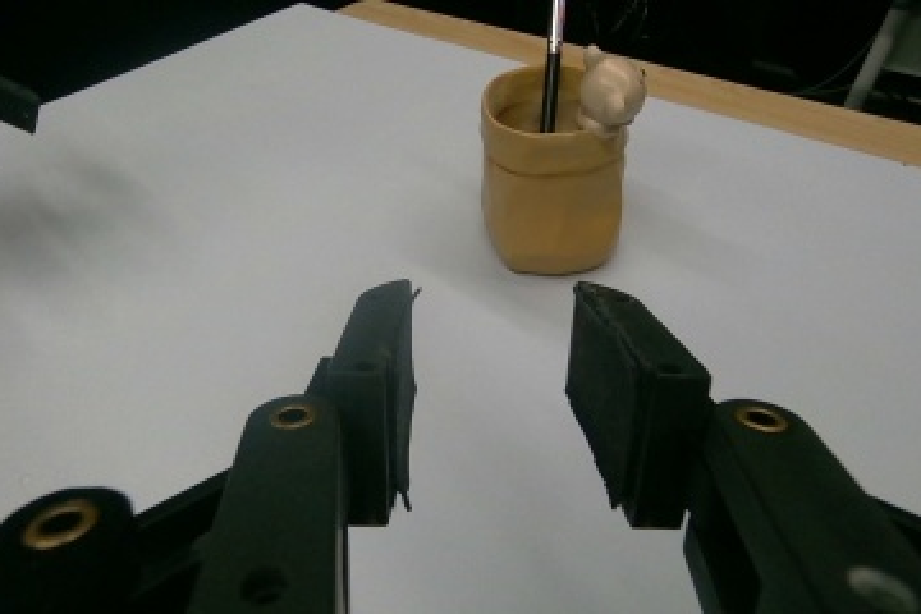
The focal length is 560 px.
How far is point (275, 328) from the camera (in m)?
0.281
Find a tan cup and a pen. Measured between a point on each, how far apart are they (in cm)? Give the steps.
Tan cup: pixel (551, 172), depth: about 24.6 cm
Pen: pixel (551, 70), depth: about 27.5 cm
Difference across the image: about 5.8 cm
Depth difference = 27.5 - 24.6 = 2.9 cm
Total distance = sqrt(difference across the image^2 + depth difference^2) = sqrt(5.8^2 + 2.9^2) = 6.5 cm
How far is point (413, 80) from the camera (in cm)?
46.8
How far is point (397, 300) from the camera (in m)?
0.098
